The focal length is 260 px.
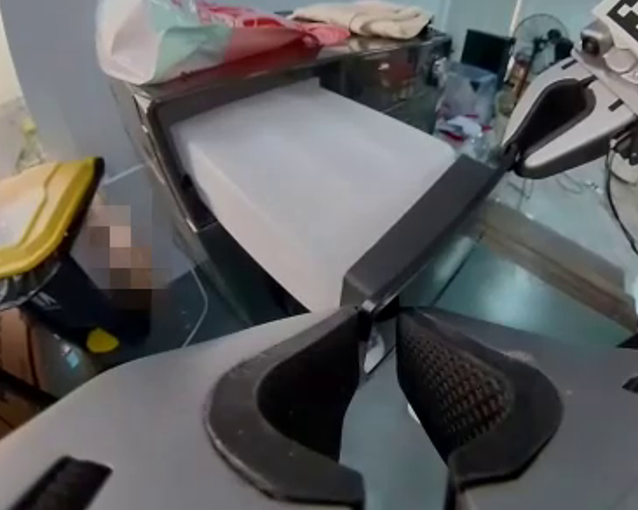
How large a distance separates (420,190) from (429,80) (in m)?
0.42

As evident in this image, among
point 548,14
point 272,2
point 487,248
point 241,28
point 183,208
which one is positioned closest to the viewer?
point 241,28

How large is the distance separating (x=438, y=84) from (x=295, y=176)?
0.46 metres

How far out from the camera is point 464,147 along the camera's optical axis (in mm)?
1004

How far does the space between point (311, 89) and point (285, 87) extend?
0.03 m

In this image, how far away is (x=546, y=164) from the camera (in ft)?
0.50

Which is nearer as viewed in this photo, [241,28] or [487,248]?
[241,28]

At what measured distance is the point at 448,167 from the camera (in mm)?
154

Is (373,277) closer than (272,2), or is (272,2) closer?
(373,277)

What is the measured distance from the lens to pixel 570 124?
132 millimetres

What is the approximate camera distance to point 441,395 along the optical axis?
0.08m

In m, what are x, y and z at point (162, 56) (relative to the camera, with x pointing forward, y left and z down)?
(0.155, 0.128, -0.140)

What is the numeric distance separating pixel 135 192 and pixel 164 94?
2.332ft

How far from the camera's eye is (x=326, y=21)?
0.33m

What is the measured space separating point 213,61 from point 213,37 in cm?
2.6

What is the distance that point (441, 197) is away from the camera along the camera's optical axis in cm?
13.8

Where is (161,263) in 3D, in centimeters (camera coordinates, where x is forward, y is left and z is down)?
(97.4, 59.0, 5.5)

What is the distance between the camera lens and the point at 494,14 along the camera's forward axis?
191.9 cm

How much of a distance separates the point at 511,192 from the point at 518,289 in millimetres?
1033

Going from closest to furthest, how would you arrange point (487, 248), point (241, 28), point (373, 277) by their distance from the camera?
point (373, 277) < point (241, 28) < point (487, 248)

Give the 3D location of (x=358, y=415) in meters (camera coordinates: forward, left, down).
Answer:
(0.810, -0.104, 0.509)

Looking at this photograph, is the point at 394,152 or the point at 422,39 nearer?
the point at 394,152

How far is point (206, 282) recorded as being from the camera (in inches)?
41.09
